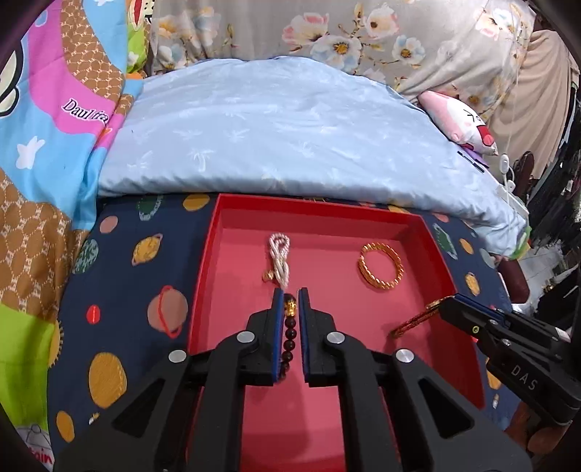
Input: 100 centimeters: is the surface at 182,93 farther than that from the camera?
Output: No
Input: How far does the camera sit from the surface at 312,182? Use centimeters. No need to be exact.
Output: Around 27 centimeters
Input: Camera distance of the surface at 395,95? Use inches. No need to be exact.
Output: Around 32 inches
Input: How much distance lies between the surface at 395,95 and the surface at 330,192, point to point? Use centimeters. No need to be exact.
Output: Around 93 centimeters
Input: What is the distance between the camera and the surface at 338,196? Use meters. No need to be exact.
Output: Around 0.29 meters
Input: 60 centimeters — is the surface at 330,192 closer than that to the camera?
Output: Yes
